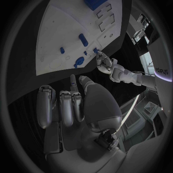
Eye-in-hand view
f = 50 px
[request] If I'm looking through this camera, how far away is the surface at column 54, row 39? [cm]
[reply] Around 9.1cm.
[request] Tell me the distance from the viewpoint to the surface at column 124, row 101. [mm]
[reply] The camera is 1170mm from the surface at column 124, row 101.
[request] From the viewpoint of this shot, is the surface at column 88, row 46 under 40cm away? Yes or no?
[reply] Yes
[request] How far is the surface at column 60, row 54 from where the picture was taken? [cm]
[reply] It's about 16.4cm away.
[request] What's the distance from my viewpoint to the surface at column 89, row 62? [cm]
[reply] About 44.7cm from the camera.
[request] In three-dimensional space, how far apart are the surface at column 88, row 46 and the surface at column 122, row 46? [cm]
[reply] They're about 163.3cm apart.
